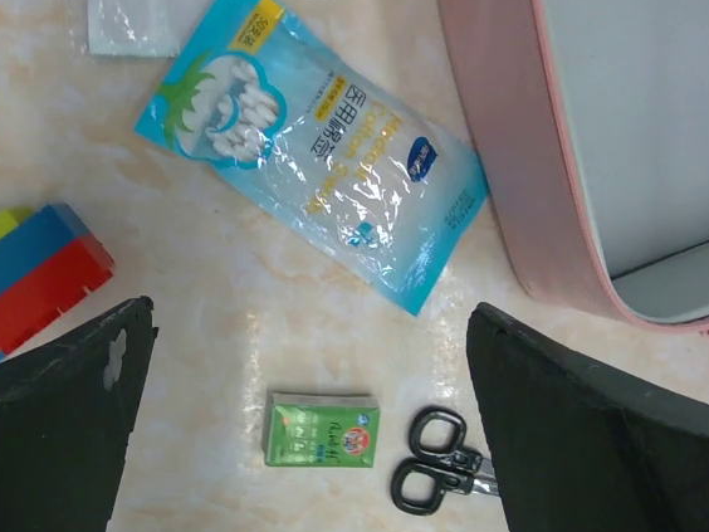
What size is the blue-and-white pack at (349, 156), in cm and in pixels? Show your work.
Real span ≈ 17.1 cm
Edges: (185, 48), (461, 230)
Span in the image = √((461 − 185)² + (230 − 48)²) = 331 px
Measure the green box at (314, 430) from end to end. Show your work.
Real span ≈ 5.9 cm
Edges: (265, 429), (377, 433)
Span in the image = √((377 − 265)² + (433 − 429)²) = 112 px
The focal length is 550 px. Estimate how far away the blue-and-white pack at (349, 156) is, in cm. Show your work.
Depth = focal length × real span / span in the image = 550 × 17.1 / 331 = 28.4 cm
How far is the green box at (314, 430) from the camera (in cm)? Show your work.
Depth = focal length × real span / span in the image = 550 × 5.9 / 112 = 29.0 cm
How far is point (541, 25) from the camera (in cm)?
22.2
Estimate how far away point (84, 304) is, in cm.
27.6
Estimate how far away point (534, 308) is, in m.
0.317
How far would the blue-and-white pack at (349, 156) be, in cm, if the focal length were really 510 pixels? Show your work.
Depth = focal length × real span / span in the image = 510 × 17.1 / 331 = 26.3 cm
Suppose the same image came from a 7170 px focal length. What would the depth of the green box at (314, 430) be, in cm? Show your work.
Depth = focal length × real span / span in the image = 7170 × 5.9 / 112 = 377.7 cm
